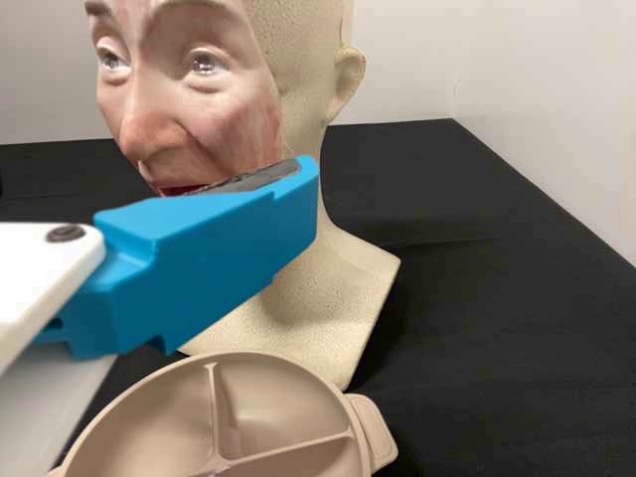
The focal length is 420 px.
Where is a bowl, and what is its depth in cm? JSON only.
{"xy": [229, 427], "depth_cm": 30.2}
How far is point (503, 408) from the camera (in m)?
0.322
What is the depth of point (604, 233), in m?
0.499
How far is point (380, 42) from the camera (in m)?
0.873
